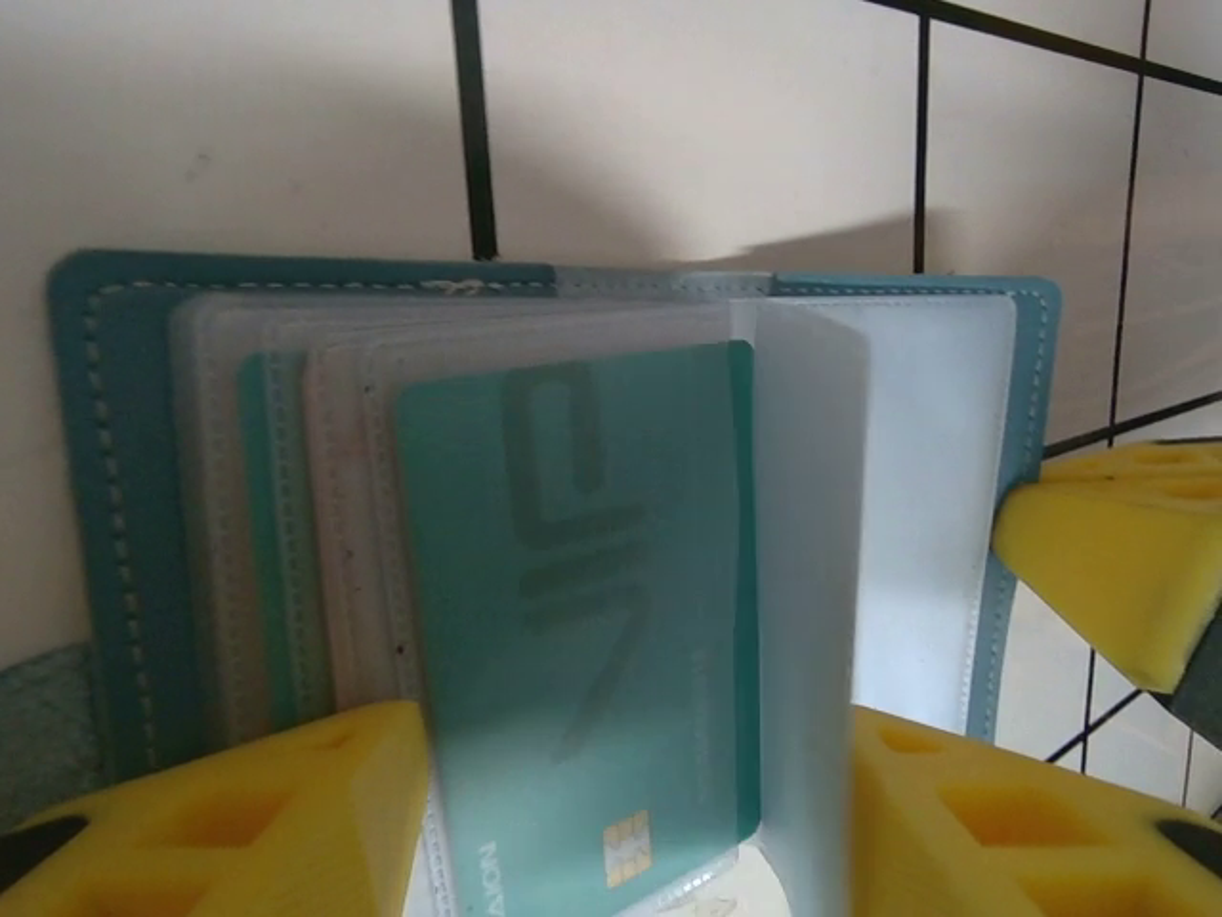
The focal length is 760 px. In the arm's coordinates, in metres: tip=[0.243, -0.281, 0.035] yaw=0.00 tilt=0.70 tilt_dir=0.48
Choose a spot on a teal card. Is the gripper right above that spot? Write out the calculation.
Teal card: pixel (573, 612)
Where the gripper would land: (568, 704)
Offset right in the image ≈ 0.001 m
Offset up in the image ≈ 0.013 m
Image right, in the arm's axes = (cos(yaw), sin(yaw)) = (cos(0.00), sin(0.00)) = (1.000, 0.000)
Image up, in the arm's axes = (-sin(yaw), cos(yaw)) = (0.000, 1.000)
Move = offset right * image right + offset up * image up = 0.001 * (1.000, 0.000) + 0.013 * (0.000, 1.000) = (0.001, 0.013) m
New position = tip + move = (0.243, -0.281) + (0.001, 0.013) = (0.244, -0.268) m
Length of the move = sqrt(0.001^2 + 0.013^2) = 0.013 m
Lined up (within 0.02 m)? 0.013 < 0.02, so yes
